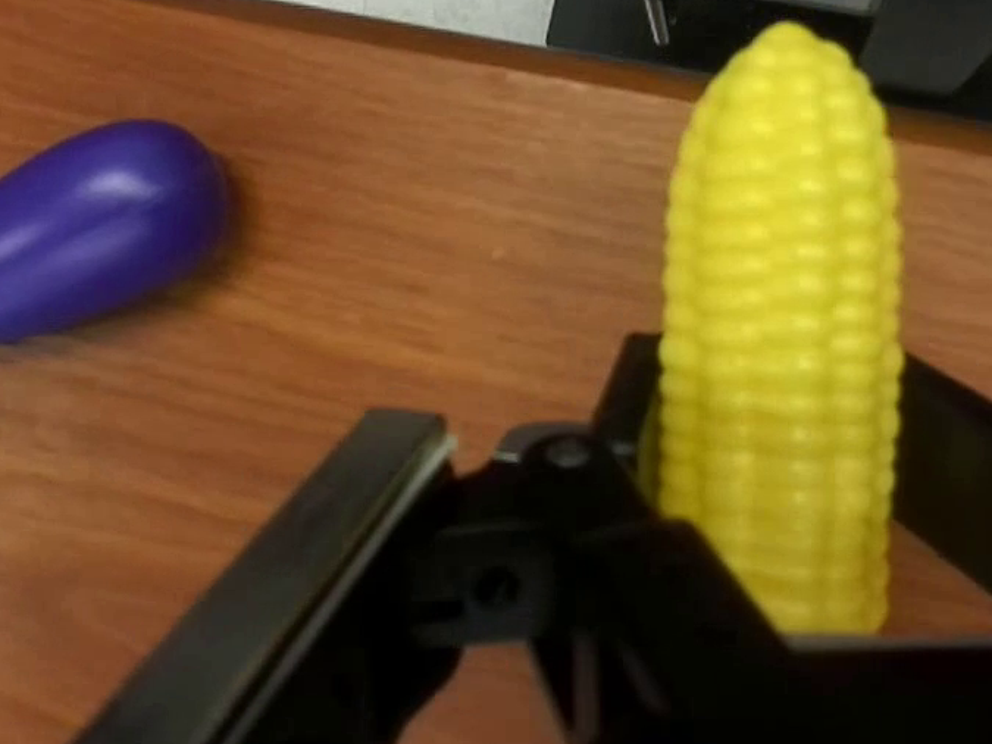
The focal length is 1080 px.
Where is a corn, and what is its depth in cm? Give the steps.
Pixel: (781, 330)
Endpoints: (661, 320), (900, 335)
Span in pixels = sqrt((900 - 661)^2 + (335 - 320)^2) = 239 px
Actual span ≈ 3.3 cm
Distance from the camera = focal length * actual span / span in pixels = 1080 * 3.3 / 239 = 14.9 cm
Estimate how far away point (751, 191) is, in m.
0.14
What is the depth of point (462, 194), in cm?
22.2
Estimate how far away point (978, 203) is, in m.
0.20
